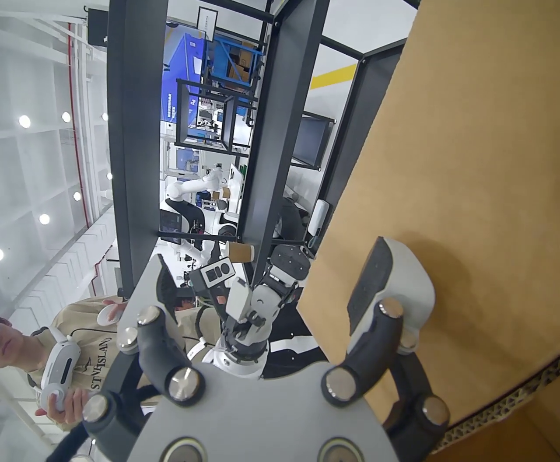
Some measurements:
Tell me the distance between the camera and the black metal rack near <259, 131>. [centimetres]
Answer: 67
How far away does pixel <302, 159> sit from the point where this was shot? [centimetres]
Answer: 170
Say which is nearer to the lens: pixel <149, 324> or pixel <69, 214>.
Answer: pixel <149, 324>
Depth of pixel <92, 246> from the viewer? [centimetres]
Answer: 407
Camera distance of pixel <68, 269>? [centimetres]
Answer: 366
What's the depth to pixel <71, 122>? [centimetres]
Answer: 389
